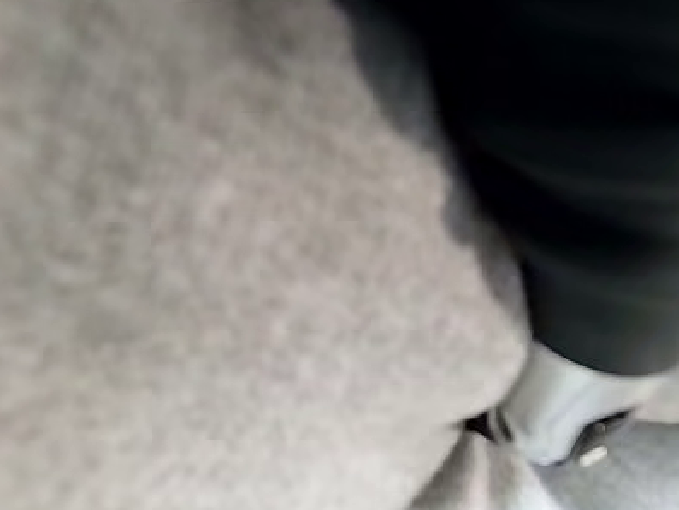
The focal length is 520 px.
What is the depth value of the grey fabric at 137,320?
2.2 in
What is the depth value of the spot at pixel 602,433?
3.2 in
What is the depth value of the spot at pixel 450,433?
3.2 in
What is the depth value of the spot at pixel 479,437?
3.6 in
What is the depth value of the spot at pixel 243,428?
2.5 in
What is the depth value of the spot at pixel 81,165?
2.1 in
